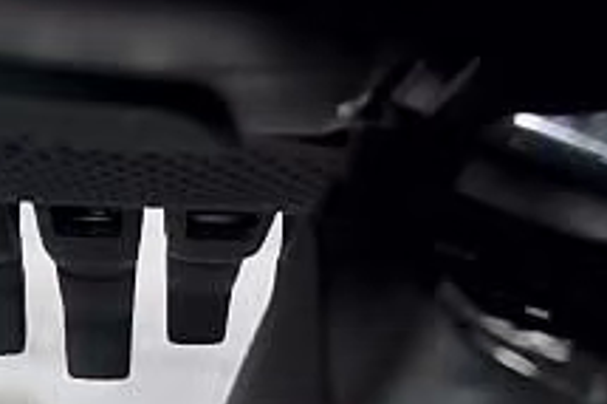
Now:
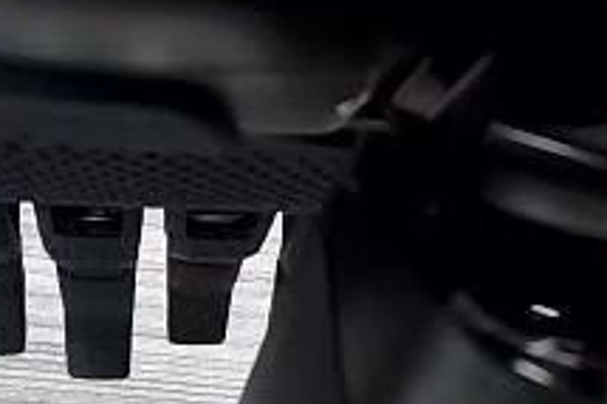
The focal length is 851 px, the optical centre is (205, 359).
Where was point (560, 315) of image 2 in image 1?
on the gripper
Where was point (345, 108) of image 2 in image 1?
on the gripper
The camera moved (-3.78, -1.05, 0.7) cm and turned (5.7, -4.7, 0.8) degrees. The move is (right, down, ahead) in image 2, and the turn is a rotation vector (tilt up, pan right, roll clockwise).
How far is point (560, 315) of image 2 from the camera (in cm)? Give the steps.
Same point in image 1: it moves with the camera, so can't triangulate
Depth by eye ≈ 8.3 cm
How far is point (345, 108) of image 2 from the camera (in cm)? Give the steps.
Same point in image 1: it moves with the camera, so can't triangulate
Depth by eye ≈ 7.7 cm
